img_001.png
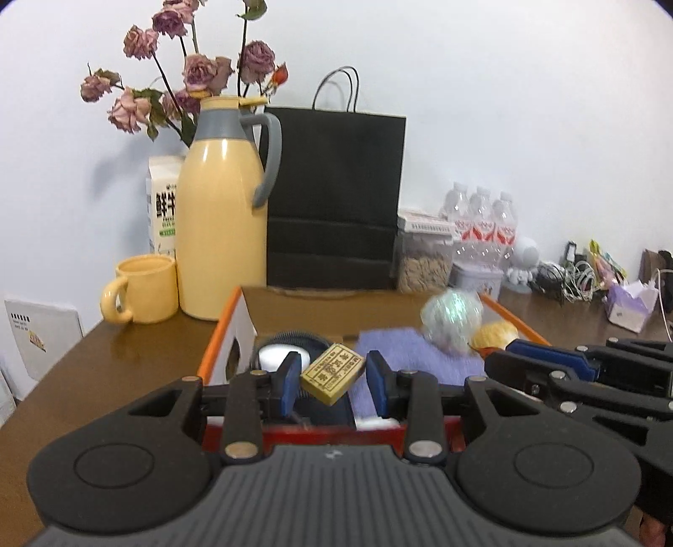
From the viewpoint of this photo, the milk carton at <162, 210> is 44.6 cm away.
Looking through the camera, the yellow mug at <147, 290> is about 37.9 cm away.
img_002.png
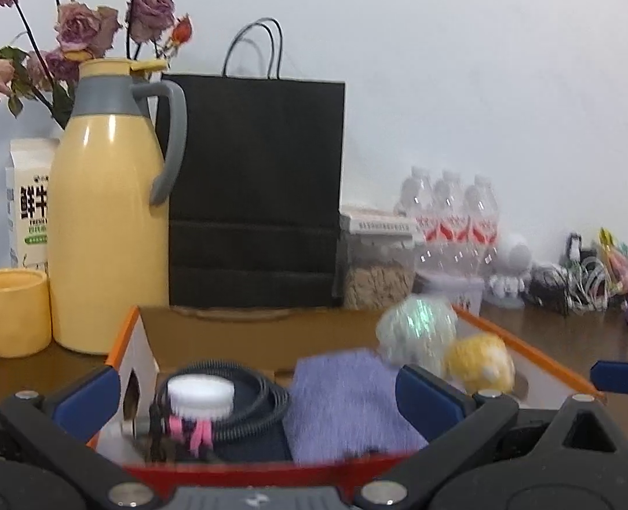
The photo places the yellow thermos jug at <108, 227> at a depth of 39.2 cm.
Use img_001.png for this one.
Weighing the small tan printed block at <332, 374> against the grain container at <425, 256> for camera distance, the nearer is the small tan printed block.
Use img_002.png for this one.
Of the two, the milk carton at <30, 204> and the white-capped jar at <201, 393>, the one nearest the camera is the white-capped jar.
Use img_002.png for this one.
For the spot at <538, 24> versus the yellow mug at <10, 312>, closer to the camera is the yellow mug at <10, 312>.
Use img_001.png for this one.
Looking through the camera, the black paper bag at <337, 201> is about 53.7 cm away.
